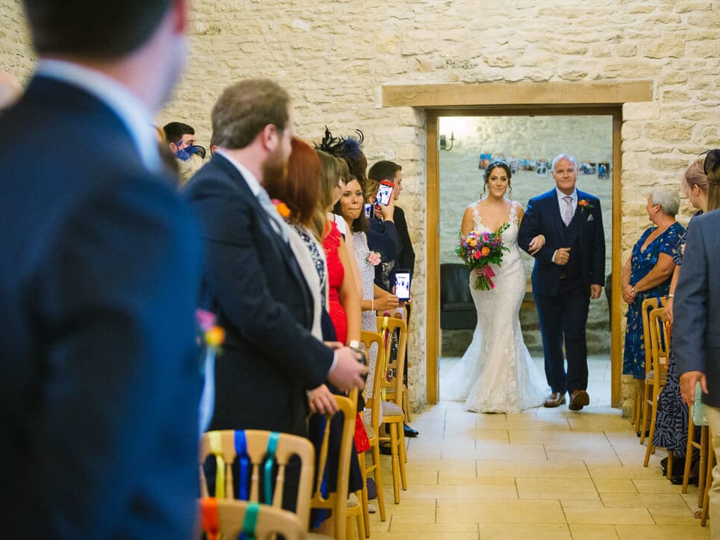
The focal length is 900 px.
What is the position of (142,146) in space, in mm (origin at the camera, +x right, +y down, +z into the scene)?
(-214, -121, 887)

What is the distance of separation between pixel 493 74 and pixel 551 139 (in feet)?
11.5

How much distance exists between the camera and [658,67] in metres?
6.62

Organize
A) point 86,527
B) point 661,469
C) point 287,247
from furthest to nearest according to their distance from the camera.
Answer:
point 661,469 → point 287,247 → point 86,527

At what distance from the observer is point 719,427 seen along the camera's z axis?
3.46 meters

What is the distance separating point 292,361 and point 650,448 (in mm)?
3633

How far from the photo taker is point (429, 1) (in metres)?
6.83

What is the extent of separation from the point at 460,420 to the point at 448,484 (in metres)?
1.69

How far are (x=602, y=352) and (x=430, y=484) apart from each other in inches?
231

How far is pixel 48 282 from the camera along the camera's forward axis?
76cm

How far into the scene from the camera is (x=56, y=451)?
0.76m

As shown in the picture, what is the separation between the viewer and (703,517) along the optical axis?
4327 mm

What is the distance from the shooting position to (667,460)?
517 cm

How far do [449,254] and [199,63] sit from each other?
14.5ft

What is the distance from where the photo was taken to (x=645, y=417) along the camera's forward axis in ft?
18.9

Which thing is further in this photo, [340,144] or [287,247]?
[340,144]

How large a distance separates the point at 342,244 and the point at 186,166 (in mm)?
749

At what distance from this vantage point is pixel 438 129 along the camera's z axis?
7.26m

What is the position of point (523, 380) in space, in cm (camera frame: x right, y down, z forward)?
(131, 88, 714)

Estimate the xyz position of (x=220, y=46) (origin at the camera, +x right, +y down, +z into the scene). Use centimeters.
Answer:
(-110, -177, 713)

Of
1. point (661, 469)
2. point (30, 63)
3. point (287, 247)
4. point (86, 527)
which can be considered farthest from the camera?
point (30, 63)

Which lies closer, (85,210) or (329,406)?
(85,210)

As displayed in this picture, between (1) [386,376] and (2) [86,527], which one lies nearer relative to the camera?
(2) [86,527]
